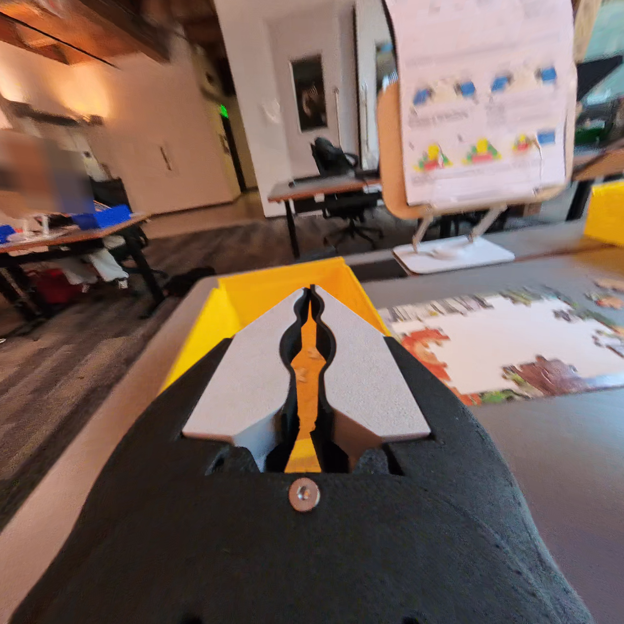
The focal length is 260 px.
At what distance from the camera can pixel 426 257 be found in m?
0.627

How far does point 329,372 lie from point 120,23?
660.1 centimetres

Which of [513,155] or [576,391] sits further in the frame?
[513,155]

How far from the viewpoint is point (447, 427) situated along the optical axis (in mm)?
66

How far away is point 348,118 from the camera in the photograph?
12.559 ft

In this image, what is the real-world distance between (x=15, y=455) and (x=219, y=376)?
184.2cm

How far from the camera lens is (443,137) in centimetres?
47.4

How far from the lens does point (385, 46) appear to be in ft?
11.207

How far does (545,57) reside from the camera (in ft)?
1.437

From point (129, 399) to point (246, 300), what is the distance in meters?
0.220

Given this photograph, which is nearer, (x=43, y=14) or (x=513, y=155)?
(x=513, y=155)

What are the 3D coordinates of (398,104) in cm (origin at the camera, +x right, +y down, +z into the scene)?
(15.5, -37.0, 46.8)

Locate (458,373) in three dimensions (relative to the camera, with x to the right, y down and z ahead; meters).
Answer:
(0.183, 0.077, 0.328)

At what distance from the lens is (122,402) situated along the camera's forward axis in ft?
1.217

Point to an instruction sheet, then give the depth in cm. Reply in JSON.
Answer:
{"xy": [483, 101], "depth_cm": 45.8}

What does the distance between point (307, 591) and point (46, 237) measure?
2.478m

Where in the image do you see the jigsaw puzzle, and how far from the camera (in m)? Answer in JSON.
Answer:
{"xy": [489, 341], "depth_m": 0.366}

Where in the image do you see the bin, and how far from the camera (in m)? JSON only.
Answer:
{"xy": [280, 273], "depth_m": 0.438}

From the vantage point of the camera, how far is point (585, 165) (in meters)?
0.258

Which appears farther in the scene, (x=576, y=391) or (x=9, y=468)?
(x=9, y=468)
